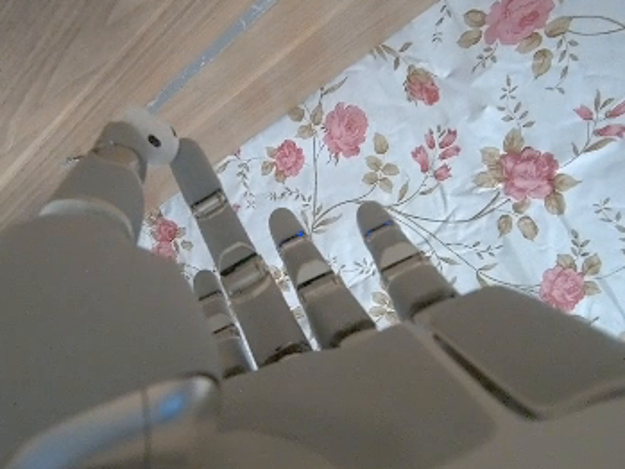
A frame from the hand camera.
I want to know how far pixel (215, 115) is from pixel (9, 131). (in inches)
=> approximately 8.5 in
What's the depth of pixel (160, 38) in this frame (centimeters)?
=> approximately 24.9 cm
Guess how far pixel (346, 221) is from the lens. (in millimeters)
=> approximately 590 mm
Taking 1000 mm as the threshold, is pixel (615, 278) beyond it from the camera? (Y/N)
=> N
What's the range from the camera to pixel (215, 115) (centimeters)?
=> approximately 42.3 cm
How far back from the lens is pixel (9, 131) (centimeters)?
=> approximately 23.7 cm
